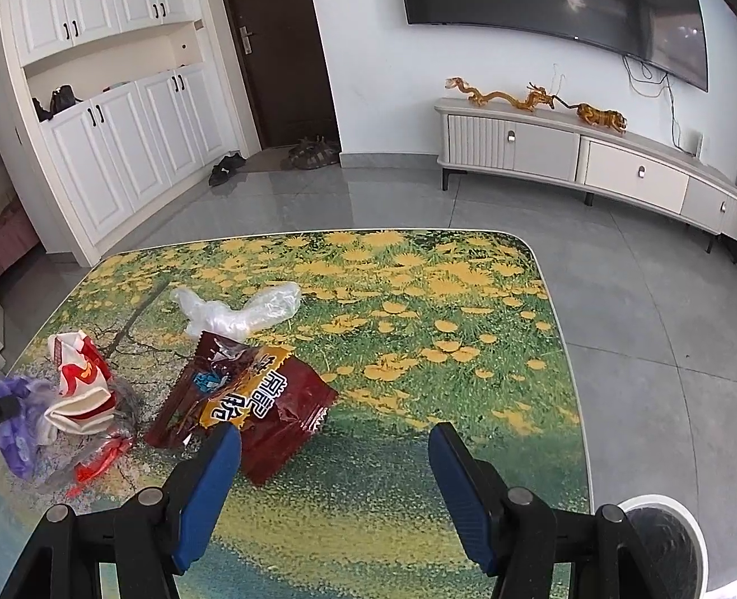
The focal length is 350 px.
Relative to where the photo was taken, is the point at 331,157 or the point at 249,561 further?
the point at 331,157

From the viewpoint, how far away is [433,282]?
28.1 cm

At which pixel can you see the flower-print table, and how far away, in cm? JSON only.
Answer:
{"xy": [397, 342], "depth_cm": 23.4}

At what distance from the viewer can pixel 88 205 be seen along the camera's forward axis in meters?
1.405

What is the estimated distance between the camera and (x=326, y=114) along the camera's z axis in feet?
7.512

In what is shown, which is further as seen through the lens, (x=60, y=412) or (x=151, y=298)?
(x=151, y=298)

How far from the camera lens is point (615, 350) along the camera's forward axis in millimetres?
754

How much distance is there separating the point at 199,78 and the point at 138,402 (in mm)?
2694

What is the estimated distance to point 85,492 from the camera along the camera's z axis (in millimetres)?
148

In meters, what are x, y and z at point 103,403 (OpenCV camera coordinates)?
(-0.196, 0.072, 0.191)

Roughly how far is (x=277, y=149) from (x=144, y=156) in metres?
1.067

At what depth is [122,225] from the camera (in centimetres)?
166.3

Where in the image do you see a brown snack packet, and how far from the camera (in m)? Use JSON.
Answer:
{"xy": [251, 404], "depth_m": 0.155}

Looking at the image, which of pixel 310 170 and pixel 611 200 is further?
pixel 310 170

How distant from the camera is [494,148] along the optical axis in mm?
1315

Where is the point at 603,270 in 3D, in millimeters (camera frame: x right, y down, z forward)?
(841, -129, 1019)

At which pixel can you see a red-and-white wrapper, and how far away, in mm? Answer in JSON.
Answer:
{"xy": [78, 381], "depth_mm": 210}

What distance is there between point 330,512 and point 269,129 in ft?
9.553

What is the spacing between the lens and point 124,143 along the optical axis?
154.0 centimetres

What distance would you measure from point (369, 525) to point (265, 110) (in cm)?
290.8
